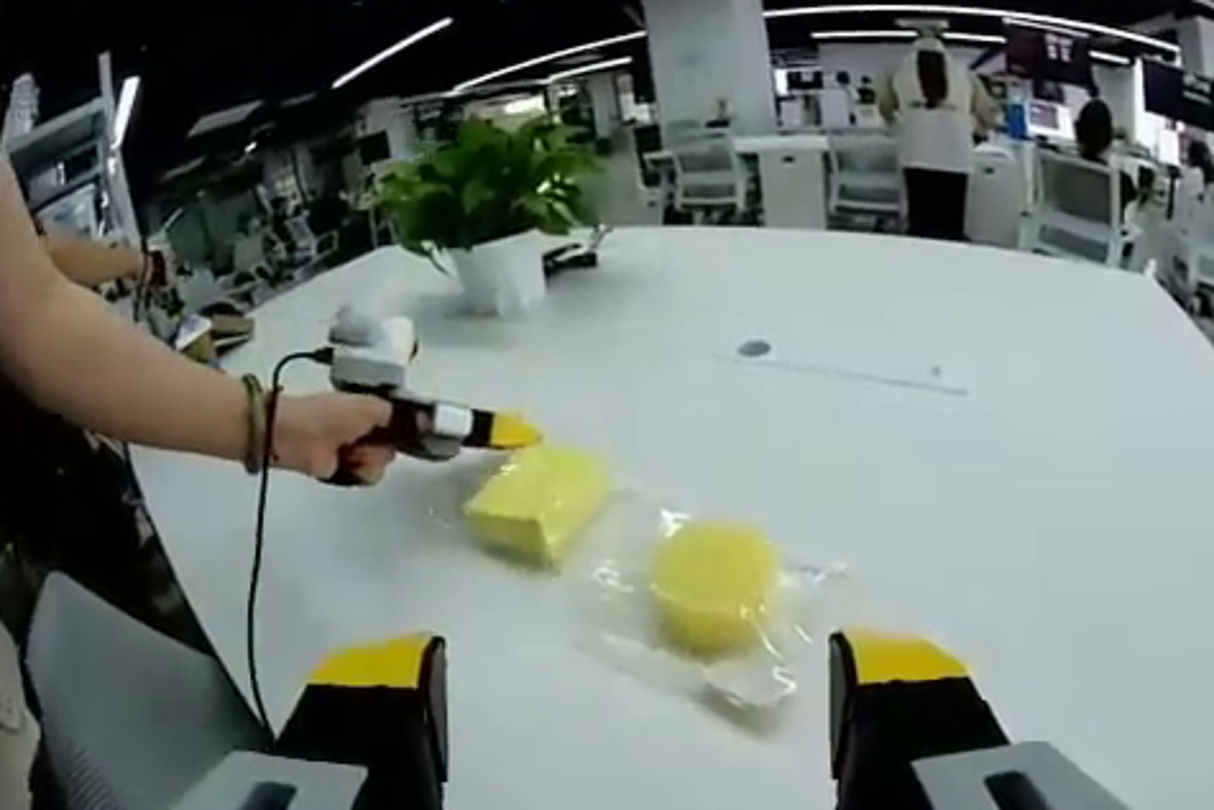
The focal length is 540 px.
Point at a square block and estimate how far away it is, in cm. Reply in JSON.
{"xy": [535, 499], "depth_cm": 38.0}
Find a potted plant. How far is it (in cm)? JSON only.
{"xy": [486, 210], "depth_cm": 75.1}
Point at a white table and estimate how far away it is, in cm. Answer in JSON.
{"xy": [1018, 463], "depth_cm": 37.3}
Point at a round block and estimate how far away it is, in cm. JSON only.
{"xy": [714, 578], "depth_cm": 29.6}
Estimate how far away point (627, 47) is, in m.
5.177
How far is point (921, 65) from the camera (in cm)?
199.4
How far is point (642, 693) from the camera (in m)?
0.276
